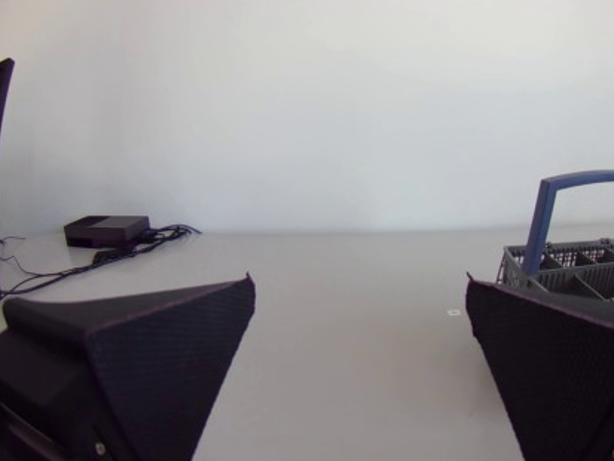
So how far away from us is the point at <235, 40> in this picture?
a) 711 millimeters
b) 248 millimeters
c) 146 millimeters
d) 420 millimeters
a) 711 millimeters
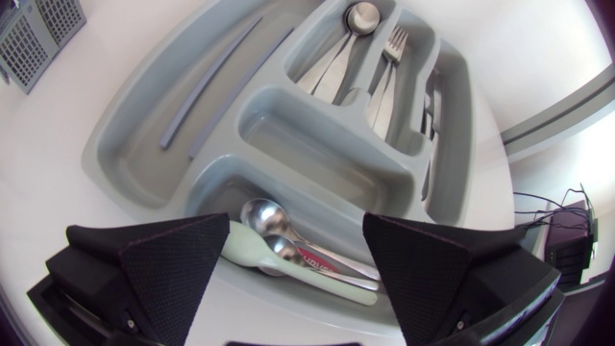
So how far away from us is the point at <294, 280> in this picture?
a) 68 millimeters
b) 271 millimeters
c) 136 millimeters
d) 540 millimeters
c) 136 millimeters
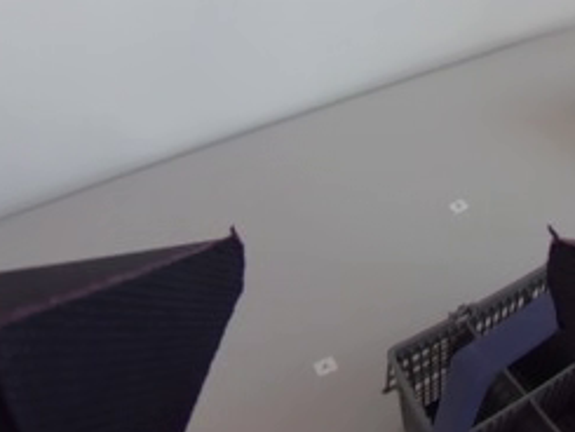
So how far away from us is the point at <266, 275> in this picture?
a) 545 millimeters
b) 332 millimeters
a) 545 millimeters
